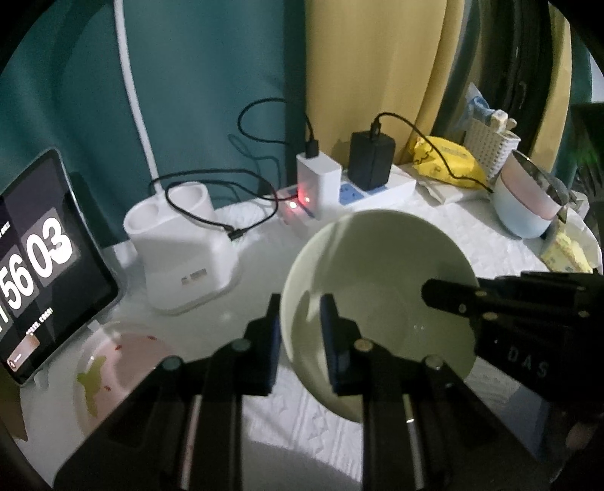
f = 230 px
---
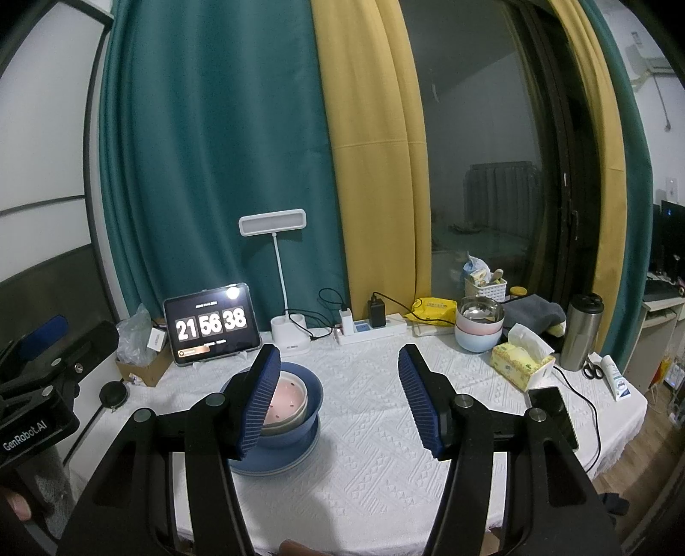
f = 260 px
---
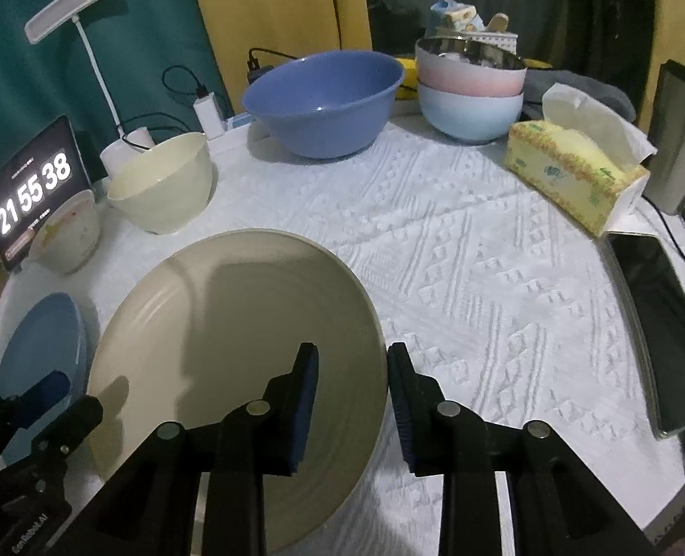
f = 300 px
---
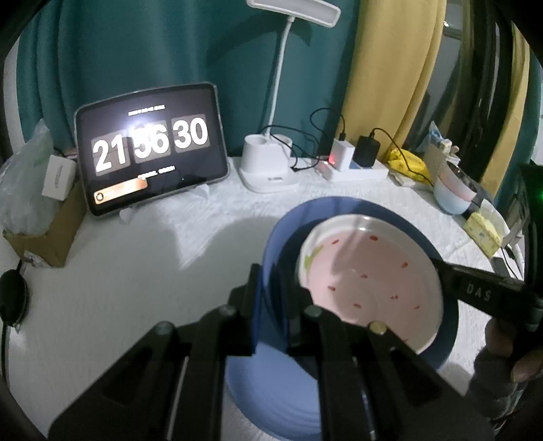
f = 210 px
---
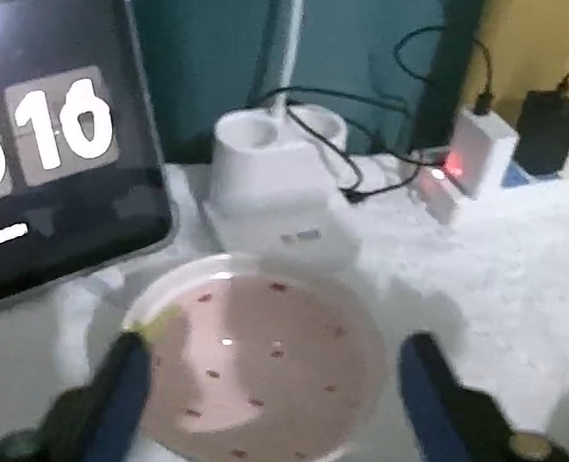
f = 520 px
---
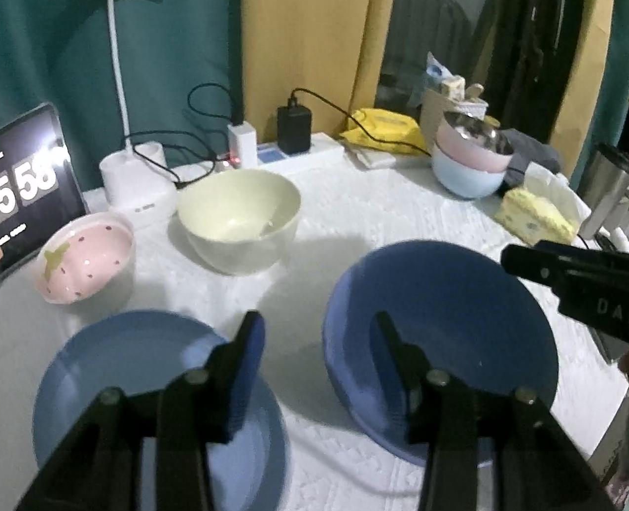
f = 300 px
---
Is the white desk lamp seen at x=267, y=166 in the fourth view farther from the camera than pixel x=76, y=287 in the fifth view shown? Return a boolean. true
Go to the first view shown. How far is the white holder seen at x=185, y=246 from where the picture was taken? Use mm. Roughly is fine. 200
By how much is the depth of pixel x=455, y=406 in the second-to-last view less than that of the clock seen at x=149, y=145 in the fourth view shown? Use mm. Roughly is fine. 175
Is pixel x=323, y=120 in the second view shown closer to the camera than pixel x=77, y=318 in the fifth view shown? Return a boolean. false
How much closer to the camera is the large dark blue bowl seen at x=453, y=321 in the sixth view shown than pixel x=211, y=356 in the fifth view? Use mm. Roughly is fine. 38
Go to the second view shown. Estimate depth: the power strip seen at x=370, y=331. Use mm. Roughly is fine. 663
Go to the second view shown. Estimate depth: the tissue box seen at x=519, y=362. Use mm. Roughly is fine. 396
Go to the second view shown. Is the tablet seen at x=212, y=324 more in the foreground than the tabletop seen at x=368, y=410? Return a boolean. false
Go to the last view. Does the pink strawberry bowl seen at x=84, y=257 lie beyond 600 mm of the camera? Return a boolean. false
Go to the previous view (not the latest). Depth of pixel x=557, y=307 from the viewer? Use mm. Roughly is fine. 332
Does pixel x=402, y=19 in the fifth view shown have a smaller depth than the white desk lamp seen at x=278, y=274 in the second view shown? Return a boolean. true
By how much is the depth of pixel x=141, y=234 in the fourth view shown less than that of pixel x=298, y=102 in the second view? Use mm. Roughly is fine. 296
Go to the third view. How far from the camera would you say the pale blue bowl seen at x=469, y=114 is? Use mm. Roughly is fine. 235
